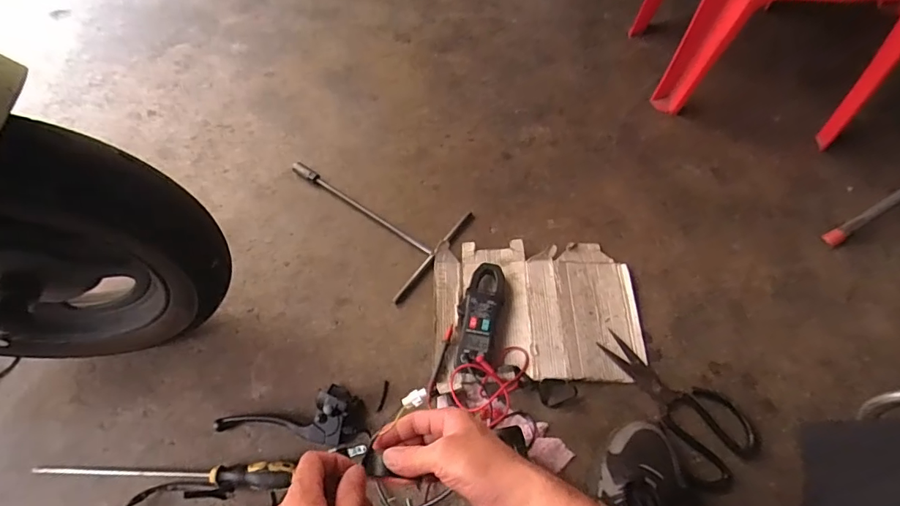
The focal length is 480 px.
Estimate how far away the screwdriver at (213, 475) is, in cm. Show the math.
Edges: (36, 473), (292, 473)
True span across the view ≈ 32.0 cm
Span in pixels = 292 − 36 = 256 px
Depth = focal length × true span ÷ span in pixels = 480 × 32.0 ÷ 256 = 60.0 cm
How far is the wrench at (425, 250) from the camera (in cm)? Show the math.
Edges: (296, 161), (403, 301)
True span across the view ≈ 28.9 cm
Span in pixels = √((403 − 296)² + (301 − 161)²) = 176 px
Depth = focal length × true span ÷ span in pixels = 480 × 28.9 ÷ 176 = 78.8 cm
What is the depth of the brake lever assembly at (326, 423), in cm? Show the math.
Edges: (215, 431), (349, 390)
True span across the view ≈ 18.0 cm
Span in pixels = √((349 − 215)² + (431 − 390)²) = 140 px
Depth = focal length × true span ÷ span in pixels = 480 × 18.0 ÷ 140 = 61.7 cm
